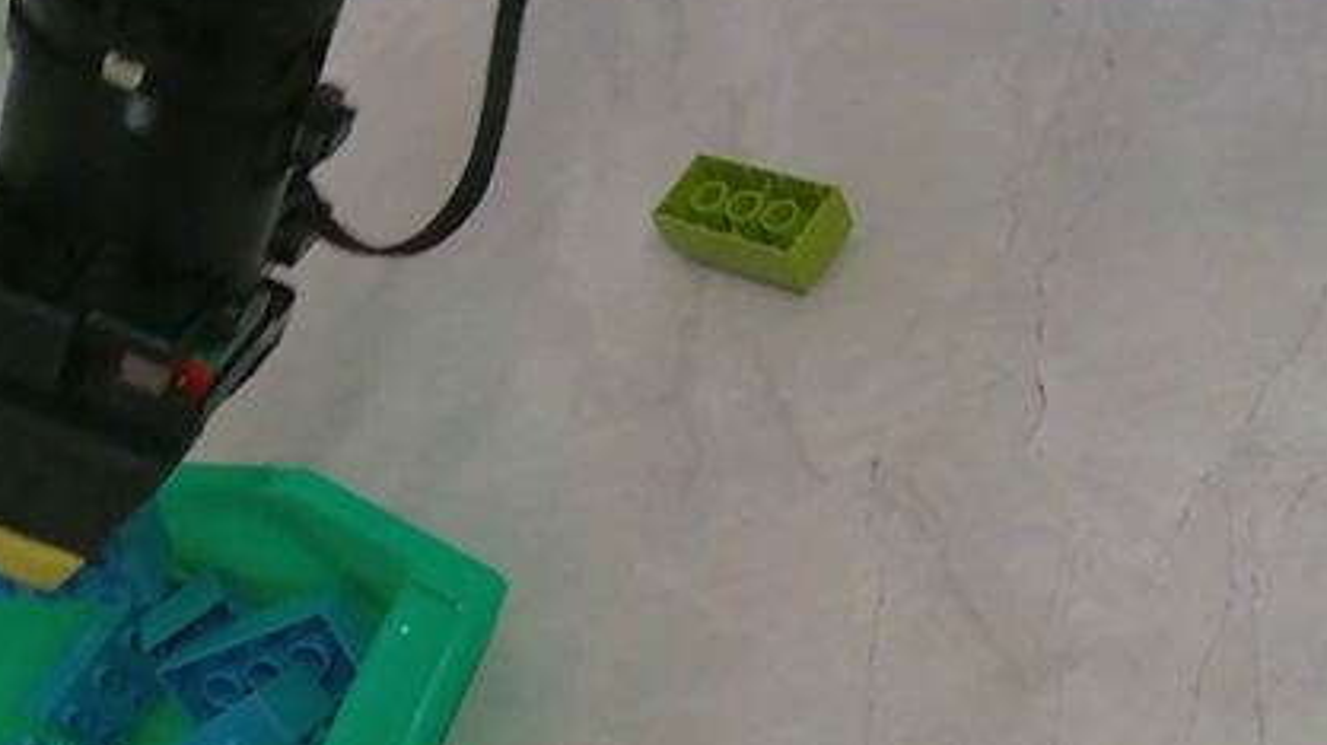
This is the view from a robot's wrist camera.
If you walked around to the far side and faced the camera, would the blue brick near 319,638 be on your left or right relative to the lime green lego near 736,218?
Right.

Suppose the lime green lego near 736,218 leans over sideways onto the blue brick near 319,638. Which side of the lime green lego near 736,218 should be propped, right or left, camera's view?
Left.

